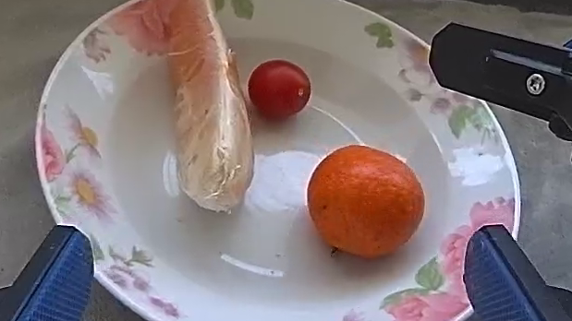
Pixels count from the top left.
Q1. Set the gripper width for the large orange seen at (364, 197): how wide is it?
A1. 4.0 cm.

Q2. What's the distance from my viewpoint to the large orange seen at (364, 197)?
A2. 18.2 cm.

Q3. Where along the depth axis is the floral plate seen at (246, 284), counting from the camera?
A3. 17.6 cm.

